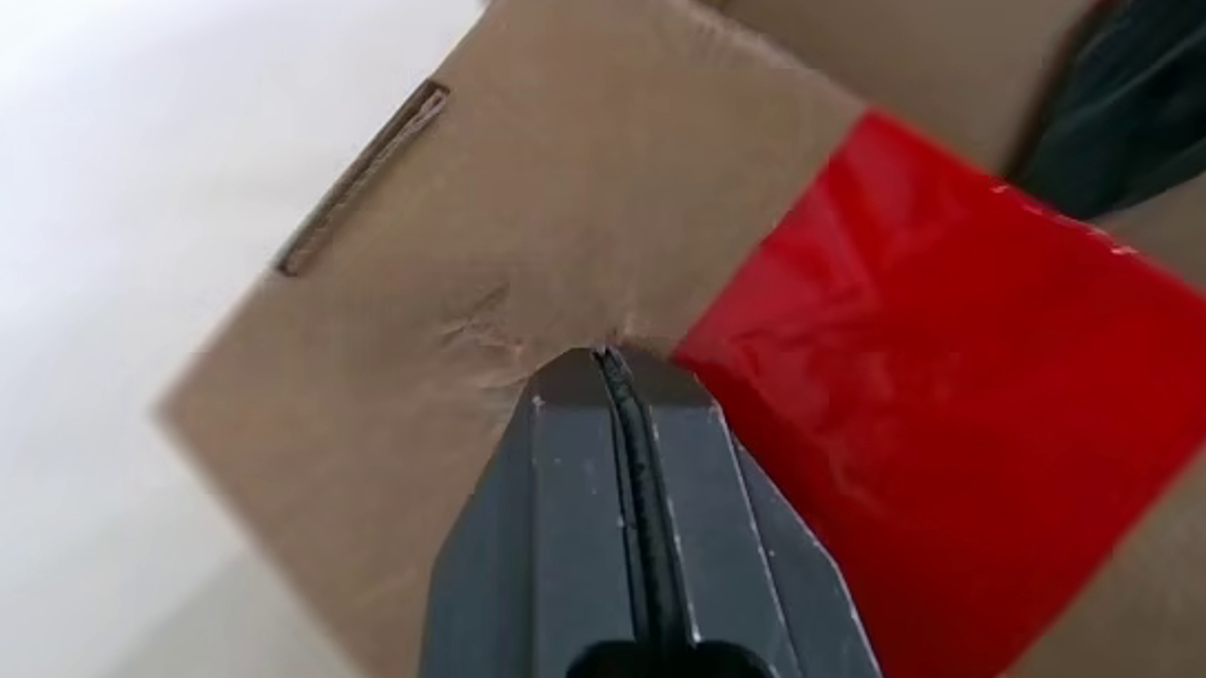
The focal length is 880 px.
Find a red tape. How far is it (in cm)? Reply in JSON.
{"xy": [943, 362], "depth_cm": 9.1}
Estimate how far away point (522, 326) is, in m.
0.109
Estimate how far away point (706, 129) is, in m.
0.108
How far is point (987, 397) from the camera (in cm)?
8.8
